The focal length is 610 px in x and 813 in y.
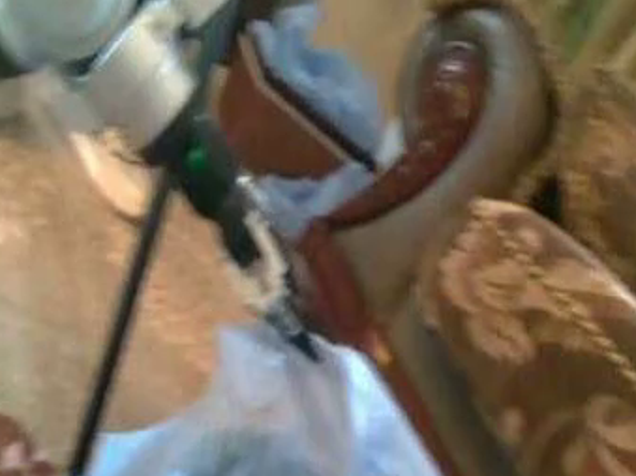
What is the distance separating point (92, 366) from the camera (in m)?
0.793

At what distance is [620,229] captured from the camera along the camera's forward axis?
0.983m

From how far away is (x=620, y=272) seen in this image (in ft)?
3.242

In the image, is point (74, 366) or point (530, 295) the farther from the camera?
point (530, 295)

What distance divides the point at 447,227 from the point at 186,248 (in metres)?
0.515

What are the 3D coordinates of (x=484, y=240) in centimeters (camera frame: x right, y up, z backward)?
(24.7, -0.6, -94.6)

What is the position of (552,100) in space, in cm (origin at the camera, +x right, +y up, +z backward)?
(38.5, 16.8, -107.5)

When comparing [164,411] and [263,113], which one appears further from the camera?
[263,113]

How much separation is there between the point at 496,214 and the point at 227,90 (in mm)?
974

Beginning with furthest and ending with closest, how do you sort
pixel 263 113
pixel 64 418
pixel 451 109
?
1. pixel 263 113
2. pixel 451 109
3. pixel 64 418

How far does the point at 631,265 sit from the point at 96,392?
812 mm

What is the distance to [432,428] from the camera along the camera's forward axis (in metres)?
0.988

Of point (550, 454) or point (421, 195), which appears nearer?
point (550, 454)

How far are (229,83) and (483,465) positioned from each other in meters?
1.123

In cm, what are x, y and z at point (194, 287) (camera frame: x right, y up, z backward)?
(-23.2, -7.1, -112.5)

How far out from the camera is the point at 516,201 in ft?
3.519

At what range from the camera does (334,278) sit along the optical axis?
47.49 inches

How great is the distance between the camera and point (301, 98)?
1749mm

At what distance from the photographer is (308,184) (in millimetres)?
1788

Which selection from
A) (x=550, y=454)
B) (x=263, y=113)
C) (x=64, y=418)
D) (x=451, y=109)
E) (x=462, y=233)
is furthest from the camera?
(x=263, y=113)

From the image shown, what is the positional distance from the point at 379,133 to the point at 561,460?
1348 mm

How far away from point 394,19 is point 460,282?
225.4 cm

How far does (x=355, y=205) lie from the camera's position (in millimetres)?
1246
